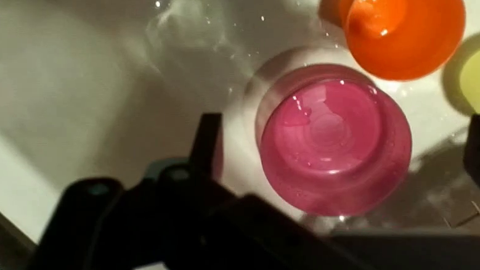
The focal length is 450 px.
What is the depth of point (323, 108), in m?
0.390
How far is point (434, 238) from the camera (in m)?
0.095
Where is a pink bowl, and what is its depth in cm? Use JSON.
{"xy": [334, 142], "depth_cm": 39.7}
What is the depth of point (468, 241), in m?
0.094
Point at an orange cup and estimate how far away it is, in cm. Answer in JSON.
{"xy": [400, 6], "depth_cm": 33.7}
